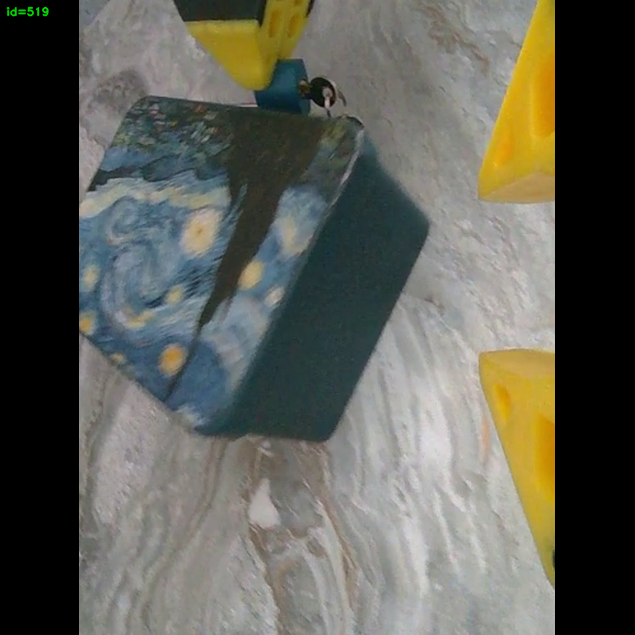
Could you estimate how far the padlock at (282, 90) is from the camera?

20.5 cm.

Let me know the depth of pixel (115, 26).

51.8 cm.

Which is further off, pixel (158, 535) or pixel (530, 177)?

Pixel (158, 535).

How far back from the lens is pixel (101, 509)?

30.4 cm.

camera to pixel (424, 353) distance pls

22.1 cm.

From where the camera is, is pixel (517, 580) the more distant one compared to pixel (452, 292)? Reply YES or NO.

NO.

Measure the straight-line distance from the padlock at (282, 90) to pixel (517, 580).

20.8 cm.

